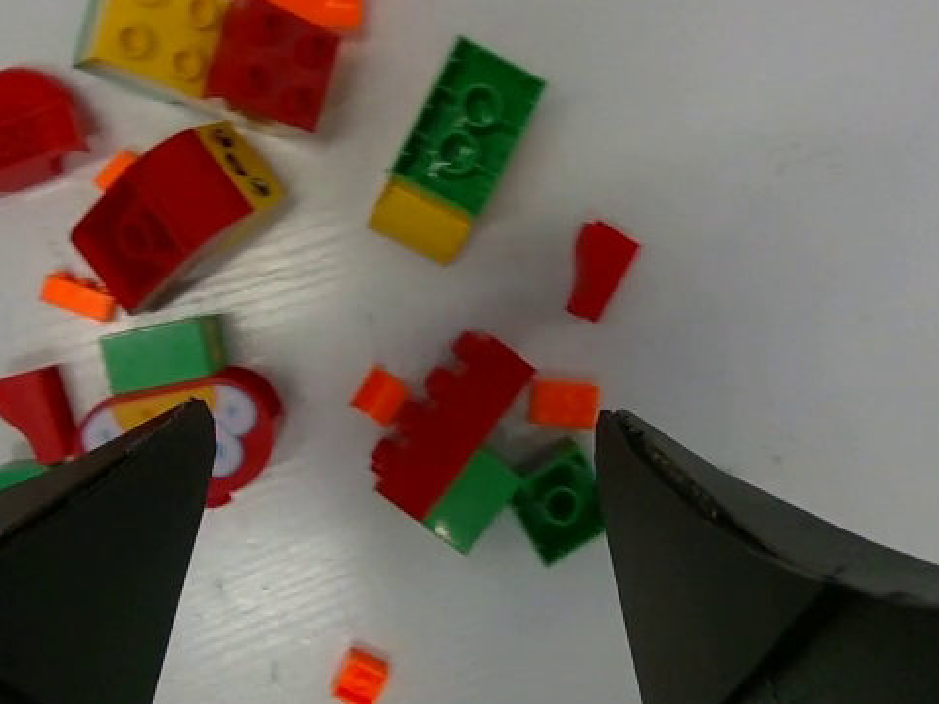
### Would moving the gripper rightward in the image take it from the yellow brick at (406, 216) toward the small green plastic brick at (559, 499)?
yes

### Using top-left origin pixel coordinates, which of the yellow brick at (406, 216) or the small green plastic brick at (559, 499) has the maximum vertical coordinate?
the small green plastic brick

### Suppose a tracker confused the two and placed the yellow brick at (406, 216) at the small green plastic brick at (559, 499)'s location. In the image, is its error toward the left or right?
right

